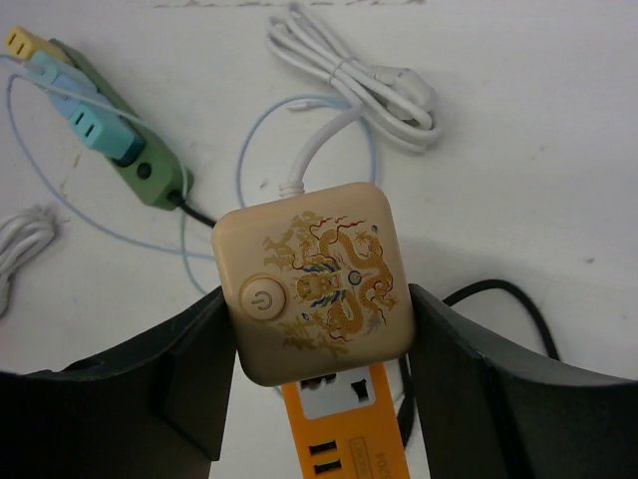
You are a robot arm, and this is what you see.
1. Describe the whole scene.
A beige block with a dragon design and a round power button is held between two black gripper fingers. Below it, on a scuffed white surface, are an orange power strip and a green one with yellow and blue plugs in it. Bundled white cords, a thin pale-blue cable and black cords lie around them.
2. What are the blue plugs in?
The green power strip
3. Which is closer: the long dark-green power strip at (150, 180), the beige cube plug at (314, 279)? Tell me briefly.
I'd say the beige cube plug.
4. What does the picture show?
A black gripper is holding a beige cube-shaped plug with a golden dragon design above a white surface with power strips and cables.
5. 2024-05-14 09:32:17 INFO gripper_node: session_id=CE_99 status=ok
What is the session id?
CE_99
